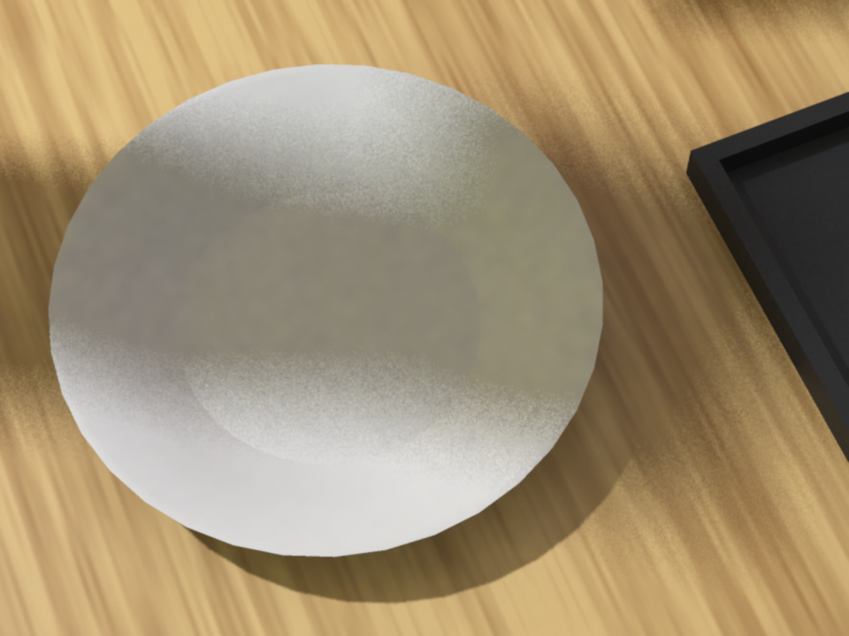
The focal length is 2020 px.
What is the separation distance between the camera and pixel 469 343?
0.612 m

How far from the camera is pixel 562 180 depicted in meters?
0.616

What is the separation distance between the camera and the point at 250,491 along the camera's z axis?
582mm

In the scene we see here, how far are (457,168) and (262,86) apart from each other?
2.63 inches

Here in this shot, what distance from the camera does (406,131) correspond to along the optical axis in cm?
63.3

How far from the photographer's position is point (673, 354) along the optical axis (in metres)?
0.614

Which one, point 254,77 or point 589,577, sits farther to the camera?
point 254,77

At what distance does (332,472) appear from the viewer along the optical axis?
59.1 cm

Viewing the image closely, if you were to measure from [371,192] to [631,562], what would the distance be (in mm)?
144

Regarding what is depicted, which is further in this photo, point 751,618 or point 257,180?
point 257,180

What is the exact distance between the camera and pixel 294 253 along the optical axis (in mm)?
626

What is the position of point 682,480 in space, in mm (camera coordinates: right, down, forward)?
(76, 48, 595)

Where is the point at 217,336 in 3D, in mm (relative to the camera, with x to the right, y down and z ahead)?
(-63, 6, 613)

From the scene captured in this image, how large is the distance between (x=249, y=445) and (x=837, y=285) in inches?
7.34

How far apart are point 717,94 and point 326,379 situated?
163 mm

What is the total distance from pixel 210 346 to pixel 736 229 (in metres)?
0.164

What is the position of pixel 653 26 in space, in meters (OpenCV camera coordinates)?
(0.076, -0.097, 0.669)

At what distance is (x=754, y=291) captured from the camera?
0.621 meters

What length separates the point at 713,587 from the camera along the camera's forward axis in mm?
580

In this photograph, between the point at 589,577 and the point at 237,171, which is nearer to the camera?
the point at 589,577

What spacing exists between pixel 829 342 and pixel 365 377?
141mm
